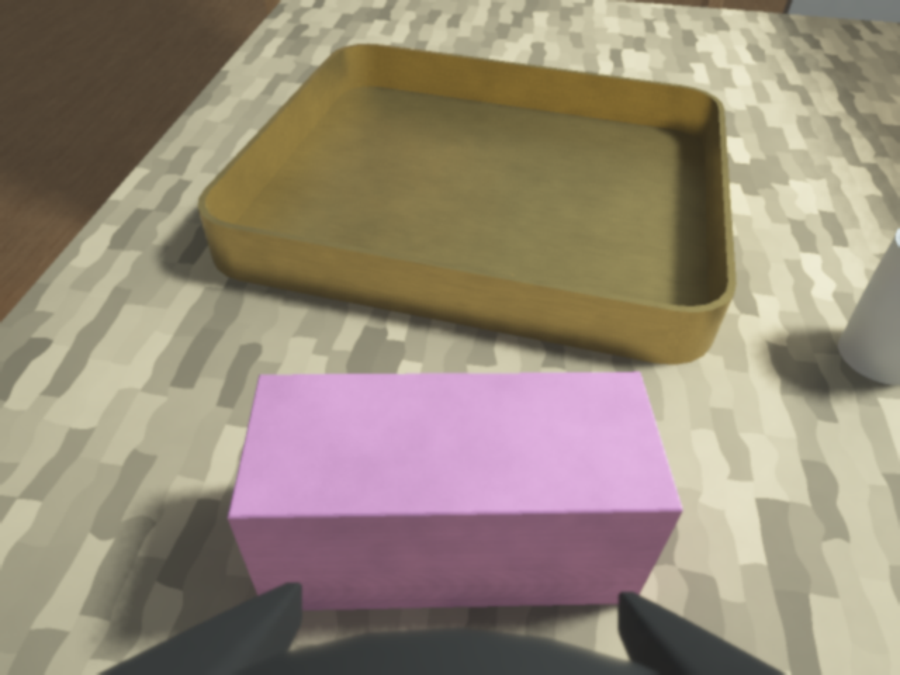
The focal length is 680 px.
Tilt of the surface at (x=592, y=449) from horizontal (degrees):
0
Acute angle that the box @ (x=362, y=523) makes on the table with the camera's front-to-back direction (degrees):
86
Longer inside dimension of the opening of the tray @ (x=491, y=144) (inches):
14
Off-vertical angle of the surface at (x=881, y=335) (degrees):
3
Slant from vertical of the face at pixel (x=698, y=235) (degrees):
90
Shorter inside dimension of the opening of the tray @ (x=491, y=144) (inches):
12
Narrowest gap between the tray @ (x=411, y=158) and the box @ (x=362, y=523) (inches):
4
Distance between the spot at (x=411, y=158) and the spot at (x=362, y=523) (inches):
16
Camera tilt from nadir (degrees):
45
